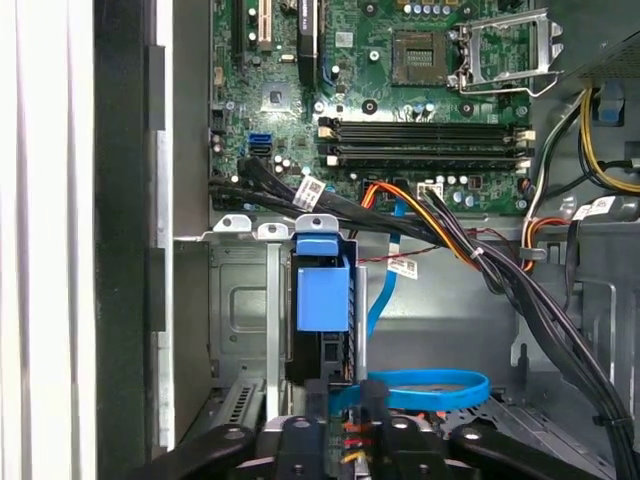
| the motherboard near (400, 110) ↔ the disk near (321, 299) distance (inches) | 8 |
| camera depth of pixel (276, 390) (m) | 0.17 |
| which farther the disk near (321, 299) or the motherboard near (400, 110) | motherboard |
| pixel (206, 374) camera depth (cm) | 29 |
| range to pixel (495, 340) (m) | 0.33 |
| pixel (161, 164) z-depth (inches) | 6 |
